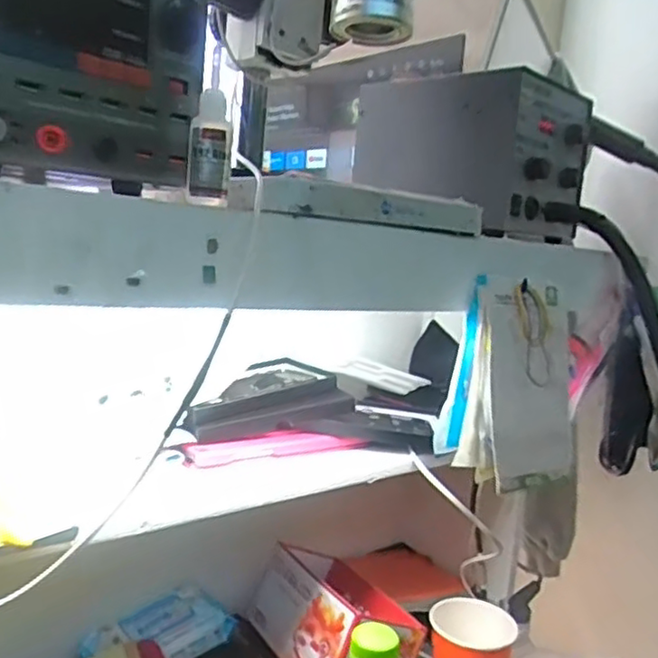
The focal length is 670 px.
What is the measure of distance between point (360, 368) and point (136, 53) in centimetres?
44.6

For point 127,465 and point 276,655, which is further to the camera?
point 276,655

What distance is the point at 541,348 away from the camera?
1.796ft

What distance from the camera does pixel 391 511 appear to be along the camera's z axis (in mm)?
1007

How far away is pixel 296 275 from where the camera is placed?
0.423m

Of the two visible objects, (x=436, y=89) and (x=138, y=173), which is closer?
(x=138, y=173)

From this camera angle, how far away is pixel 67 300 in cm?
33.6

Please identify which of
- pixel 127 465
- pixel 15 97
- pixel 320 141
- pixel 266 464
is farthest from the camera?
pixel 320 141

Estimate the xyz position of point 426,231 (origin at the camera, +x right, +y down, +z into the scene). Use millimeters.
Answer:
(73, -73, 499)

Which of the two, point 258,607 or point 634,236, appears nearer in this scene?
point 258,607

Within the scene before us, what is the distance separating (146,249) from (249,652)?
50.9 cm

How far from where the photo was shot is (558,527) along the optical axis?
130.2 centimetres

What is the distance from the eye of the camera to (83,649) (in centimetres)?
67.0

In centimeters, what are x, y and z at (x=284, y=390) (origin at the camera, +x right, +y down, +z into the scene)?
(-4.8, 6.5, 71.1)

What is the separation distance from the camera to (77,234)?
1.084 ft

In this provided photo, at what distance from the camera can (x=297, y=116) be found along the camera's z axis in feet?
8.096

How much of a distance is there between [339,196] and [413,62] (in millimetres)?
1702

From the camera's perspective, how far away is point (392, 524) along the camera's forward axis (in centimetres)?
100.8

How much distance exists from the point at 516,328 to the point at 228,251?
0.265 meters

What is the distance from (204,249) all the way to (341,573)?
0.533m

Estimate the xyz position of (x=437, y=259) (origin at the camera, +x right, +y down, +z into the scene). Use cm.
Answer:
(8.4, -5.4, 51.7)

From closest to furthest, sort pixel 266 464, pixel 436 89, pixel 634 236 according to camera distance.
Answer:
pixel 266 464 < pixel 436 89 < pixel 634 236

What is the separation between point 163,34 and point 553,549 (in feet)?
4.059
